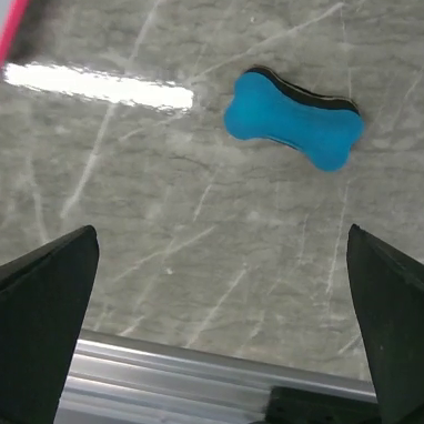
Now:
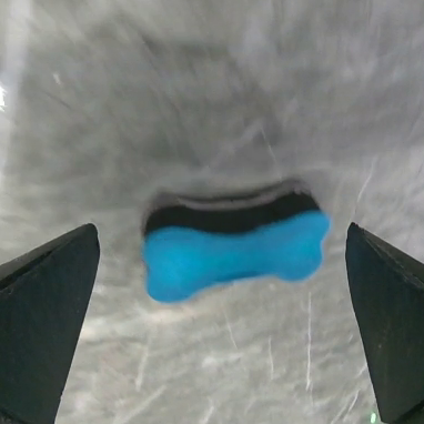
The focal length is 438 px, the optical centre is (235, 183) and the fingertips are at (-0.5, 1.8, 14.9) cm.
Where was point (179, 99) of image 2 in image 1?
out of view
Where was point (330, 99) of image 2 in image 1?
out of view
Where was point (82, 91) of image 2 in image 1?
out of view
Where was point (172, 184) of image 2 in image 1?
[268, 34]
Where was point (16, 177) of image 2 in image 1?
out of view
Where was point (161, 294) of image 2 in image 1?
[232, 128]
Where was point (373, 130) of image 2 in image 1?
out of view
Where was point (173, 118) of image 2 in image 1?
out of view
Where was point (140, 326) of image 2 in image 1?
[213, 156]
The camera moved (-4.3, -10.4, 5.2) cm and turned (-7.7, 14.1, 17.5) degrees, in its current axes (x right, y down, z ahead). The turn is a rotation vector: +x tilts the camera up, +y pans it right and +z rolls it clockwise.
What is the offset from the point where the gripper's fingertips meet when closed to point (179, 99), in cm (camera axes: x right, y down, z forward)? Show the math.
Same point in image 1: out of view, so can't triangulate
Estimated depth: about 14.8 cm
Right of the camera = (x - centre x) * depth / focal length = (179 - 235) * 14.8 / 438 = -1.9 cm
Down from the camera = (y - centre y) * depth / focal length = (99 - 183) * 14.8 / 438 = -2.8 cm
Offset = (right, down, depth) - fingertips = (-1.9, -2.8, 14.8) - (-0.5, 1.8, 14.9) = (-1.4, -4.6, -0.1) cm
Between the fingers? no
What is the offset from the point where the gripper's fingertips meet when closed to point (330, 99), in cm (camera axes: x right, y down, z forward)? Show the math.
Same point in image 1: out of view, so can't triangulate
Estimated depth: about 16.3 cm
Right of the camera = (x - centre x) * depth / focal length = (330 - 235) * 16.3 / 438 = 3.5 cm
Down from the camera = (y - centre y) * depth / focal length = (99 - 183) * 16.3 / 438 = -3.1 cm
Offset = (right, down, depth) - fingertips = (3.5, -3.1, 16.3) - (-0.5, 1.8, 14.9) = (4.0, -4.9, 1.4) cm
Between the fingers? no
